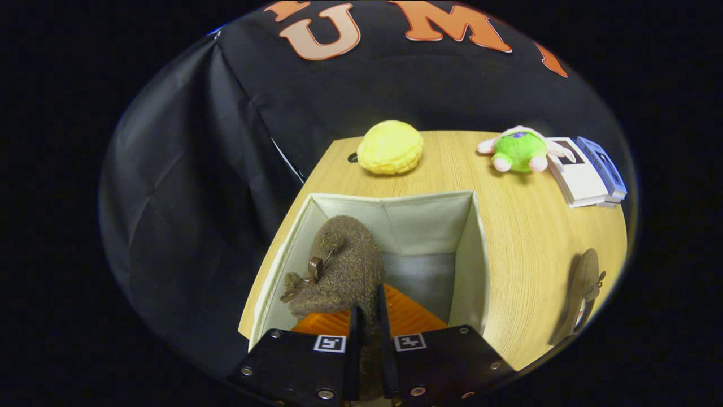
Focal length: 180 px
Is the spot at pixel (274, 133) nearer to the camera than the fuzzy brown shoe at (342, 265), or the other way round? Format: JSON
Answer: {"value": "fuzzy brown shoe at (342, 265)"}
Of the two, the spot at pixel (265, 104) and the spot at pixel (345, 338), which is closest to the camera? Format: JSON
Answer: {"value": "spot at pixel (345, 338)"}
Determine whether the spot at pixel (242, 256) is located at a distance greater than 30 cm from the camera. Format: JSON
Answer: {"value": true}
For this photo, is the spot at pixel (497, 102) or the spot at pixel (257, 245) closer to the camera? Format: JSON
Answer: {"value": "spot at pixel (497, 102)"}
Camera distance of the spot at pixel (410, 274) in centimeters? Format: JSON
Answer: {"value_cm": 25.8}
